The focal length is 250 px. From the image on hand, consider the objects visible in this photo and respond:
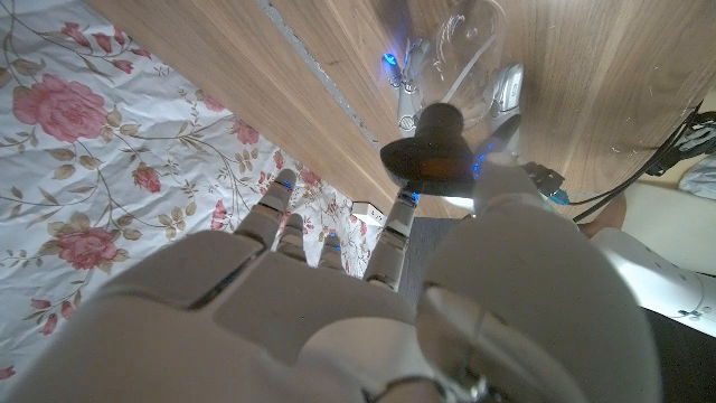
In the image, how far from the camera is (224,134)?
52.2 centimetres

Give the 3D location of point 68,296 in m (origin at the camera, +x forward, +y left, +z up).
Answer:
(0.342, 0.400, -0.108)

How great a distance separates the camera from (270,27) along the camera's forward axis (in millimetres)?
330

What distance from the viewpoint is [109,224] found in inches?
14.82

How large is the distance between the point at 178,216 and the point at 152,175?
0.074m

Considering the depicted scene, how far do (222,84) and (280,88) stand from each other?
0.382ft

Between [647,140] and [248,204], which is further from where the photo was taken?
[248,204]

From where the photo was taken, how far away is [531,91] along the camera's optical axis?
1.127ft

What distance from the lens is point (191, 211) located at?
46.3cm

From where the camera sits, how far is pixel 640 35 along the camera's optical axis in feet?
0.849

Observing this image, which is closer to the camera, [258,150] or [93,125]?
[93,125]

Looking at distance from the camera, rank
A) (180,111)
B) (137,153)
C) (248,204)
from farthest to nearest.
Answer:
(248,204), (180,111), (137,153)

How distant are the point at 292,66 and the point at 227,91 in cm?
16.8

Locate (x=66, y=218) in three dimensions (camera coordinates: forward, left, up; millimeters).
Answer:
(345, 407, -11)

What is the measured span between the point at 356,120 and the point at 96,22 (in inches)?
15.82

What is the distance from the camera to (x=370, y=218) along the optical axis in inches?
36.99

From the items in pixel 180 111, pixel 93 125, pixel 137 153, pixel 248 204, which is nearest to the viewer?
pixel 93 125

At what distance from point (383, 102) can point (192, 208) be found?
38.8cm

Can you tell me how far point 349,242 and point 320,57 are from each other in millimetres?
597

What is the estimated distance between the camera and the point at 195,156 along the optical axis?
473 mm

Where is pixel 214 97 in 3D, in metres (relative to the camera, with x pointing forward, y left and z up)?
(0.496, 0.293, 0.206)

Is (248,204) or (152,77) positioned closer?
(152,77)

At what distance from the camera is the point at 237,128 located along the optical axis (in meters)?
0.549
